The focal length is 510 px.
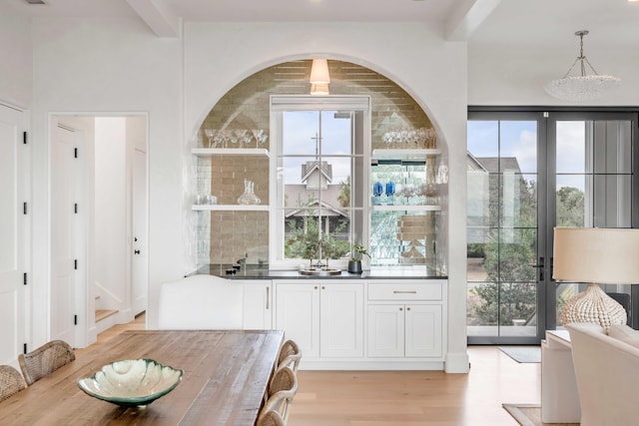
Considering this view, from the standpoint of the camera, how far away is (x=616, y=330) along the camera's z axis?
8.09 feet

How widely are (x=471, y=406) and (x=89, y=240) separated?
3791mm

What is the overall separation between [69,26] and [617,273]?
14.4 ft

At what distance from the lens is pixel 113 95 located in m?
4.21

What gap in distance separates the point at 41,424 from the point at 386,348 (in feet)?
10.2

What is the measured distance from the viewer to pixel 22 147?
4145 millimetres

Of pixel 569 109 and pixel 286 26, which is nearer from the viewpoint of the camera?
pixel 286 26

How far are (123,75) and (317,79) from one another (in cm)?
162

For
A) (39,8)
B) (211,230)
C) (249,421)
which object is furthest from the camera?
(211,230)

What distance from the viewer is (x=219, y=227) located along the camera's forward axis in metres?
4.91

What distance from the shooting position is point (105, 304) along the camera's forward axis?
613 cm

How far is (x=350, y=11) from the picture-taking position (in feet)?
13.2

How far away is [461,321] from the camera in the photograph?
428cm

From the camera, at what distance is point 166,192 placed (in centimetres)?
422

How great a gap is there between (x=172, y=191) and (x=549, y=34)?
3618 millimetres

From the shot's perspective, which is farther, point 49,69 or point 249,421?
point 49,69

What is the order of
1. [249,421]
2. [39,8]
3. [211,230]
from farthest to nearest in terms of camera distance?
[211,230] → [39,8] → [249,421]

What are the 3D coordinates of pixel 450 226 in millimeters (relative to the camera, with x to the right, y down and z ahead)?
(1117, 119, 4305)

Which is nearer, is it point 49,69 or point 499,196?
point 49,69

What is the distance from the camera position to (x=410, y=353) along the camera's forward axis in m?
4.26

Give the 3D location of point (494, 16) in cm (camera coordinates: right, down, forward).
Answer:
(144, -161, 415)

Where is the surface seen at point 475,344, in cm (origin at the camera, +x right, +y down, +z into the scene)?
(157, 133, 509)

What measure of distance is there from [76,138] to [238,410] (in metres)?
4.05
